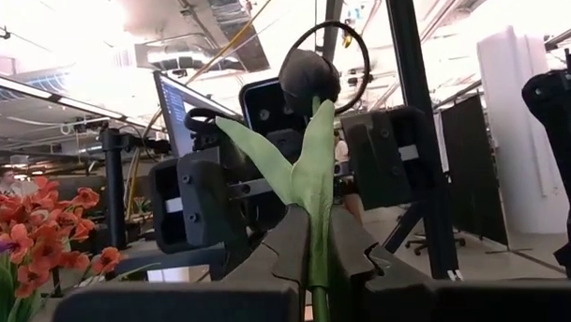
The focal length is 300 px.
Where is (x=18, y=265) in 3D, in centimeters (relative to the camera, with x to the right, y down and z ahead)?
(-27.5, 10.7, 30.5)

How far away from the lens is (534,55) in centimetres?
318.3

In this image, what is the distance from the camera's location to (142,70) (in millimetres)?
3416

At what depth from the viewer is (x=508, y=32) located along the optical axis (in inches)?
127.54

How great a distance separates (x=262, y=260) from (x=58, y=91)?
407.0 cm

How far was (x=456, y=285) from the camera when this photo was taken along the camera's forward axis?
1.38 inches

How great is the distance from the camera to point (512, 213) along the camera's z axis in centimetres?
339.3

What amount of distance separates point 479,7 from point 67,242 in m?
4.394

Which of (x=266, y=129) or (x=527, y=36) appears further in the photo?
(x=527, y=36)

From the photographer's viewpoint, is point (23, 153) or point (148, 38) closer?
point (148, 38)

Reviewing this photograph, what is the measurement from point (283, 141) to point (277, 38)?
11.462 ft

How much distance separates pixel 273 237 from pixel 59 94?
3.887m

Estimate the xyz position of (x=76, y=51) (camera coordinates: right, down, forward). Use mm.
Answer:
(-2305, -1210, 3308)

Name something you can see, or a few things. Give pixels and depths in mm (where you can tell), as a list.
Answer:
- dark tulip-like bud [308, 78]
- green stem [314, 281]: 88 mm

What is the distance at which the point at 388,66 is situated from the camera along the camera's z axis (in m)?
4.100

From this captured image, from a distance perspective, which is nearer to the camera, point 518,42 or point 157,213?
point 157,213

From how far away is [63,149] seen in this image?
4.720m

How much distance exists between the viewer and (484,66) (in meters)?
3.502
